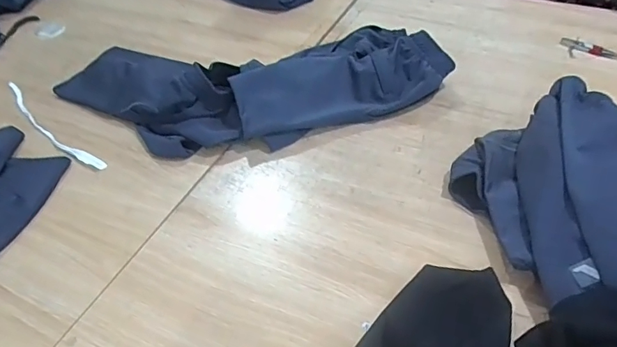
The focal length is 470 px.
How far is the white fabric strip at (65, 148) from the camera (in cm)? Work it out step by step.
Edge pixels: (7, 85), (104, 169)
Physical size ≈ 22.5 cm
Apparent size = √((104 - 7)² + (169 - 85)²) = 128 px
Depth = focal length · physical size / apparent size = 470 · 22.5 / 128 = 82.6 cm
